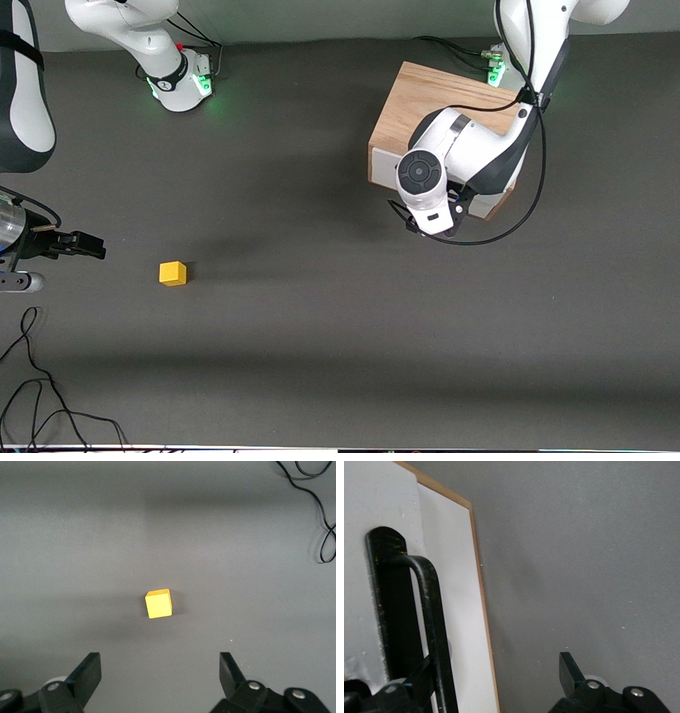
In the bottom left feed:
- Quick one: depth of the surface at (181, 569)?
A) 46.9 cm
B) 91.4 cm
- A
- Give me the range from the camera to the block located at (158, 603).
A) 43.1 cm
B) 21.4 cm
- A
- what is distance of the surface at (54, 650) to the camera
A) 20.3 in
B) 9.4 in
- A
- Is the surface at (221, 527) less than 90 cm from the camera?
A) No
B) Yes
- B
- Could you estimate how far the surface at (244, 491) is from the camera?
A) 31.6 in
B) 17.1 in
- B
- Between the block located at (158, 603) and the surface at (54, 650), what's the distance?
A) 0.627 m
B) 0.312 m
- B
